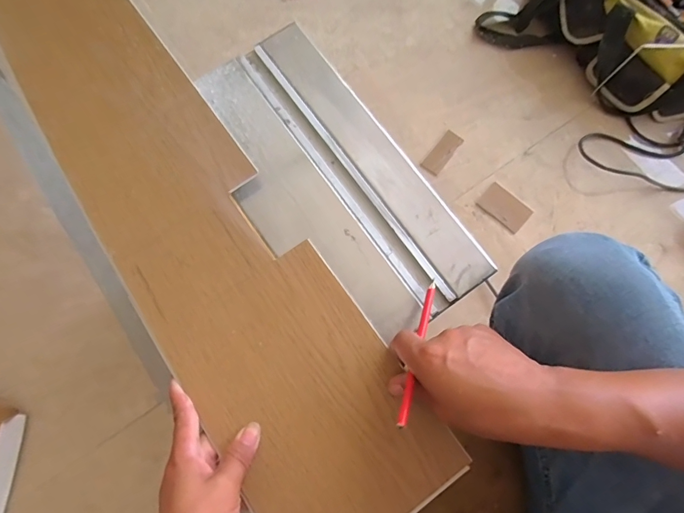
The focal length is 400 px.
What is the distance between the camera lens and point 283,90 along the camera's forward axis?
0.475m

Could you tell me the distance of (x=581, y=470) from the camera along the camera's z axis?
322 millimetres

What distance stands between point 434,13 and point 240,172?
631 millimetres

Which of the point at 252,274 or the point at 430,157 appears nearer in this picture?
the point at 252,274

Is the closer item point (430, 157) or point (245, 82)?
point (245, 82)

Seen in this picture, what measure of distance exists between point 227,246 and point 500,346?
0.274 metres

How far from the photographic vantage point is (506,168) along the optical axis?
0.736m

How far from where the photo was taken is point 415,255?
43.3cm

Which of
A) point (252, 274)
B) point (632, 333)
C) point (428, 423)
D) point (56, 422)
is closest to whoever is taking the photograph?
point (632, 333)

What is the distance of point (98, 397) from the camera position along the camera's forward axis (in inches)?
25.96

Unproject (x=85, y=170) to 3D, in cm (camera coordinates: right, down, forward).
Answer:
(-28.9, -9.7, 44.4)

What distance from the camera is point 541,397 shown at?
0.902 ft

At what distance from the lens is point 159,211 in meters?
0.422

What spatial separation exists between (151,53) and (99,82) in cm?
7.3

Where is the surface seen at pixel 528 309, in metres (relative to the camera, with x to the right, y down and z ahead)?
(0.163, 0.046, 0.345)

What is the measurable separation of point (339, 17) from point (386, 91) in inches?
7.64

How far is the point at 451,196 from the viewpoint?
2.416 ft

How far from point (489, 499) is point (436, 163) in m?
0.543

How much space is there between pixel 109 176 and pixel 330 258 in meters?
0.263

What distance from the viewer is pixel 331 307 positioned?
0.389 m

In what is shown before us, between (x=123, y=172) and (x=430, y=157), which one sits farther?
(x=430, y=157)

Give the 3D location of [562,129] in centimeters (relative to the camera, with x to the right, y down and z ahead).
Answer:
(42.6, -24.5, 76.4)

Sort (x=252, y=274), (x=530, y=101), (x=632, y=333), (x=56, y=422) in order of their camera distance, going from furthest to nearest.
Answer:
1. (x=530, y=101)
2. (x=56, y=422)
3. (x=252, y=274)
4. (x=632, y=333)
